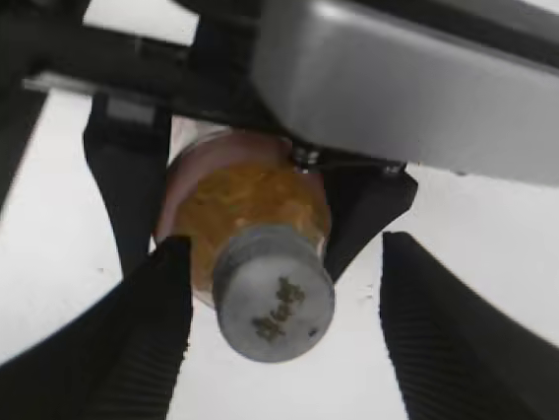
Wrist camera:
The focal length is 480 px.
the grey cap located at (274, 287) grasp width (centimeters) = 3
